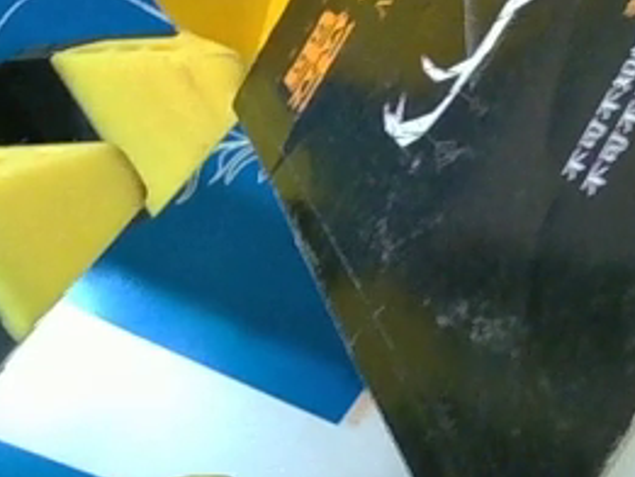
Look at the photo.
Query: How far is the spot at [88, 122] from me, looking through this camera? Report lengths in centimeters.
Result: 30.1 centimeters
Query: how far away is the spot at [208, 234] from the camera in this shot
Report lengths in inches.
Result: 29.4 inches
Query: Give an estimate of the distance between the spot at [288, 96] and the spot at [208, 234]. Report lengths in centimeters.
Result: 51.1 centimeters
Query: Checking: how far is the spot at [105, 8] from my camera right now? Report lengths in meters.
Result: 0.669 meters
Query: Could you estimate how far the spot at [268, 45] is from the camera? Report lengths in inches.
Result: 10.9 inches
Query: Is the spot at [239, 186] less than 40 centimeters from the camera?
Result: no
